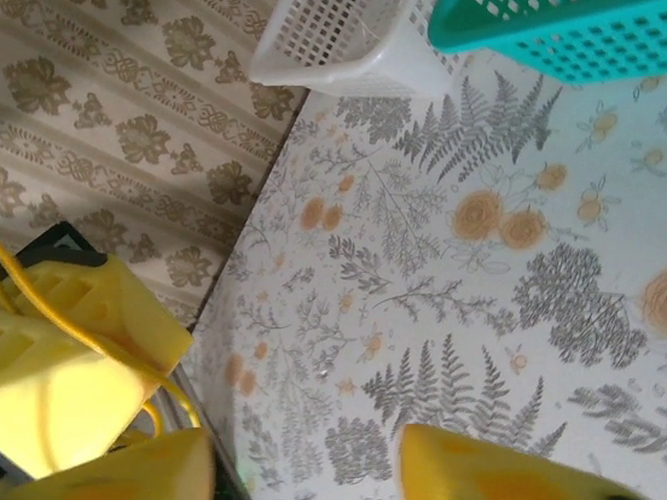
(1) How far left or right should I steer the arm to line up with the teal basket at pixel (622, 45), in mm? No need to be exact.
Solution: 173 millimetres right
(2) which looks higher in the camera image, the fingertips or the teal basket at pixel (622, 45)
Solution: the teal basket at pixel (622, 45)
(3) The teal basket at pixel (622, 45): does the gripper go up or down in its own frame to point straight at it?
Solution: up
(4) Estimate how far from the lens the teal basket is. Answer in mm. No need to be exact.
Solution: 249 millimetres
